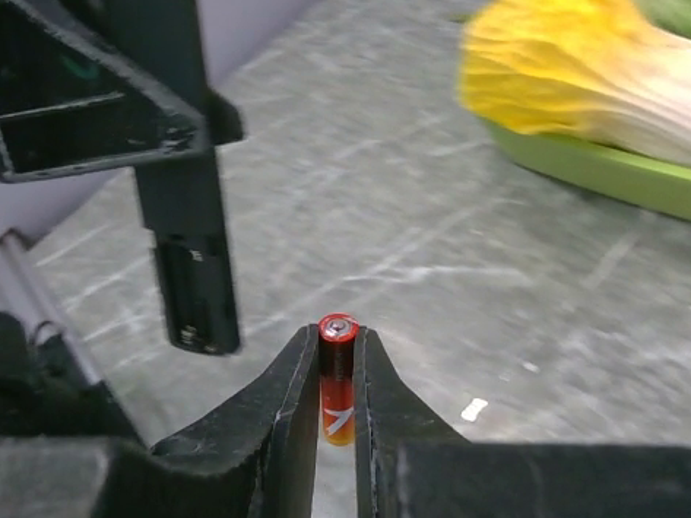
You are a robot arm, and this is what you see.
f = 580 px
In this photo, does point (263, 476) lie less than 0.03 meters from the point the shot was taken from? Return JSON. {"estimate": false}
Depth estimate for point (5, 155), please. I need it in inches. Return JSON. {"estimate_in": 8.6}
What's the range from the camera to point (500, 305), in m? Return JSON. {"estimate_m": 0.444}
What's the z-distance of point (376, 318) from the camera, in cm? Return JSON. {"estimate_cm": 47.4}
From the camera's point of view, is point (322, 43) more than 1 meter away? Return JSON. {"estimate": false}
